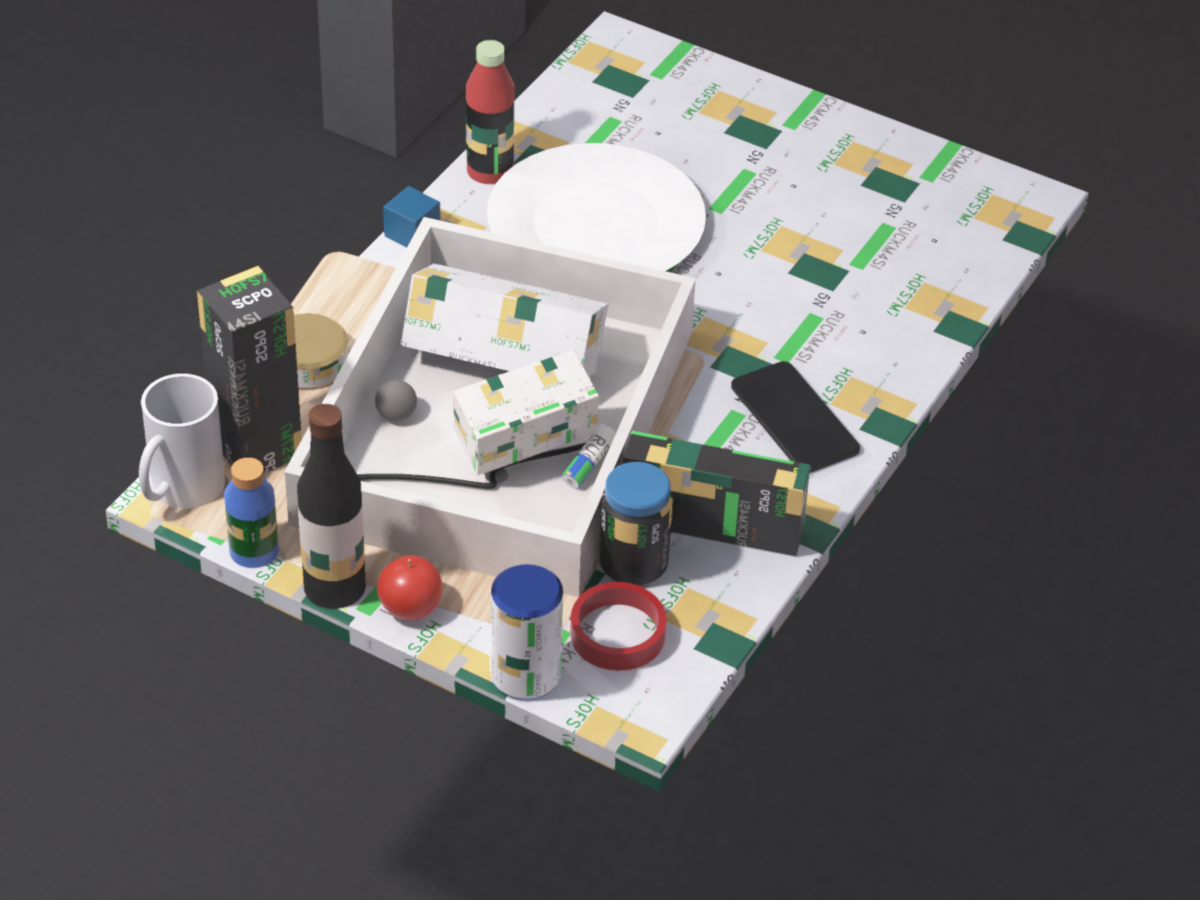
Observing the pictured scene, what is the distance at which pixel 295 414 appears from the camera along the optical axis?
2.850 metres

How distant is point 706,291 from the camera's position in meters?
3.091

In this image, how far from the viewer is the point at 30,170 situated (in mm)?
4409

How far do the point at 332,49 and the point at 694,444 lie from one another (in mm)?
1763

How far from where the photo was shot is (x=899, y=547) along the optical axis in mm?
3899

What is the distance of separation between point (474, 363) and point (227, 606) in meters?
0.920

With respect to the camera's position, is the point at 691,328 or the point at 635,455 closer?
the point at 635,455

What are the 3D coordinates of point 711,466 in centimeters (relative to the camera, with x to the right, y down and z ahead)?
(10.8, 1.6, 277.2)

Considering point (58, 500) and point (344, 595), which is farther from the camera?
point (58, 500)

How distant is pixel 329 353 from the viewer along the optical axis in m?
2.954

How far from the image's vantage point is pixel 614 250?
312.8 cm

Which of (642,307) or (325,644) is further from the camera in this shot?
(325,644)

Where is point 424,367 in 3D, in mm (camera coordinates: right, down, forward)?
(-183, -86, 2990)

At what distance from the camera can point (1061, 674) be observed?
12.290ft

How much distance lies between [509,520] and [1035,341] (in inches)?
64.73

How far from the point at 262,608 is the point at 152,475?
0.973m

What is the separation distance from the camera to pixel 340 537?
2.685 meters
